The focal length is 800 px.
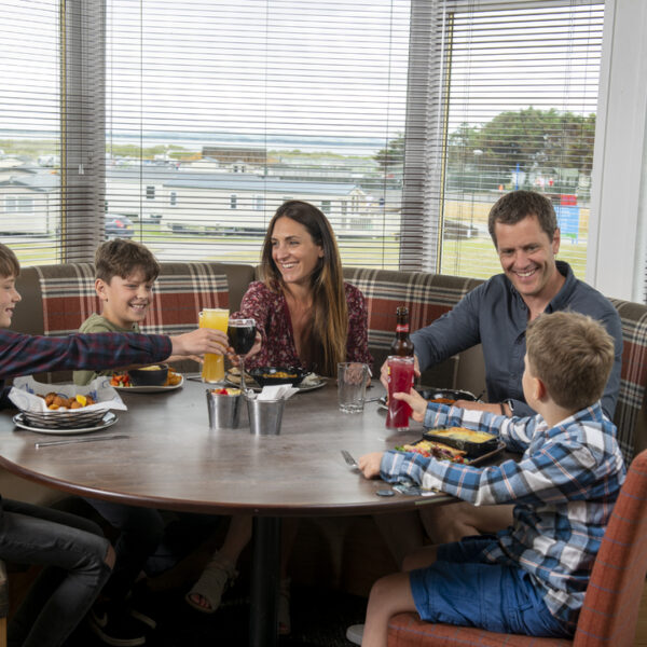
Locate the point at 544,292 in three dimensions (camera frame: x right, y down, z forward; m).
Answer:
(0.70, -0.10, 2.54)

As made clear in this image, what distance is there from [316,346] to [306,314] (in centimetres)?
14

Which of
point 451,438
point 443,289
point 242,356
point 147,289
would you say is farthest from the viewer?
point 443,289

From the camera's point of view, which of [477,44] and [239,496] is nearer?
[239,496]

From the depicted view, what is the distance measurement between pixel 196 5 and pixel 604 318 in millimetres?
2428

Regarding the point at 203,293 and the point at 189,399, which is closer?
the point at 189,399

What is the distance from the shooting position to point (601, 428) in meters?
1.60

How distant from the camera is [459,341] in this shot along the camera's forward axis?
278cm

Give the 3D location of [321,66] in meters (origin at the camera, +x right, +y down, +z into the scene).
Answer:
(-0.01, -1.22, 3.80)

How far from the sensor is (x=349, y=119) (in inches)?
151

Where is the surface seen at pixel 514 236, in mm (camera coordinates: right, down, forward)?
(590, -268, 2475)

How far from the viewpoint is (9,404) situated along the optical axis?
6.86 feet

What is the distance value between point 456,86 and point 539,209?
147 cm

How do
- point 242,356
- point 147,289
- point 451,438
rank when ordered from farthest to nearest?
point 147,289 → point 242,356 → point 451,438

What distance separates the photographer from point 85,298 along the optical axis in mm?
3307

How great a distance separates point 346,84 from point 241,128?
544 mm

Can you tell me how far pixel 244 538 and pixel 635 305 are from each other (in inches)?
61.4

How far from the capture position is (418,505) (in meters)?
1.57

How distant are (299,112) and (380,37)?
0.51m

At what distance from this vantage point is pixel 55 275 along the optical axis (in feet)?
10.7

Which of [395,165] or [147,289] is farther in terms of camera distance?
[395,165]

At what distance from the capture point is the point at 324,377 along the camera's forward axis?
2578 millimetres

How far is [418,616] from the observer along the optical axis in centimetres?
171
